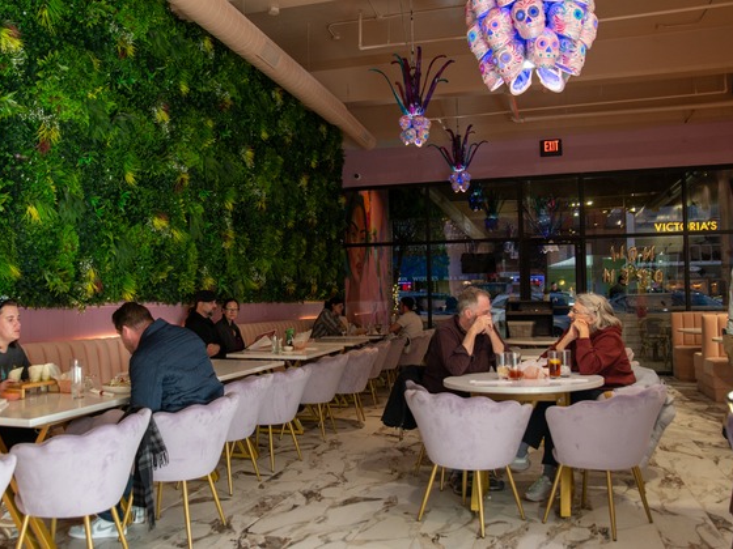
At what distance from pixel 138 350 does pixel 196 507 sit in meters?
1.31

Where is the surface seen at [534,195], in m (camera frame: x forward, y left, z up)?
(13.61, -3.00, 1.42)

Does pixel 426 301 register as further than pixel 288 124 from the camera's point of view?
Yes

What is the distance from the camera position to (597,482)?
572cm

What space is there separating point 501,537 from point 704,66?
7396mm

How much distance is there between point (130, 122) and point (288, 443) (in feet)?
11.0

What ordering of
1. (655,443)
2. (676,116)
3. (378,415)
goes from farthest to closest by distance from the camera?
(676,116)
(378,415)
(655,443)

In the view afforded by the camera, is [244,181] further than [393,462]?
Yes

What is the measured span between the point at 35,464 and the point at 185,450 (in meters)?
0.99

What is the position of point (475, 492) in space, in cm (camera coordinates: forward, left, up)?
(482, -69, -139)

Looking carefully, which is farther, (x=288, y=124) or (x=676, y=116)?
(x=676, y=116)

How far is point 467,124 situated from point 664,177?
11.4 ft

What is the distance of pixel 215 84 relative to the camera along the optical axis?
8290mm

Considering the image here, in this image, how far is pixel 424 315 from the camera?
14.0m

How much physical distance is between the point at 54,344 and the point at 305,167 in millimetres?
6421

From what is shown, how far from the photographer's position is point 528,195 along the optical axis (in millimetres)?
13608

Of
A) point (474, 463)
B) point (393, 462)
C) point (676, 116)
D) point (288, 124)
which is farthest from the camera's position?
point (676, 116)

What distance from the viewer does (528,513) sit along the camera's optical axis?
16.0 feet

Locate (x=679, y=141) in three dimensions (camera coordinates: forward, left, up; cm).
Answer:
(1305, -529, 225)

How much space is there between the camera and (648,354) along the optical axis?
43.5ft

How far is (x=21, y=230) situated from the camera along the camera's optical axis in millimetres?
5279

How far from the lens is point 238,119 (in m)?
8.96

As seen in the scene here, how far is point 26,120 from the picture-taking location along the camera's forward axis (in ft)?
17.5
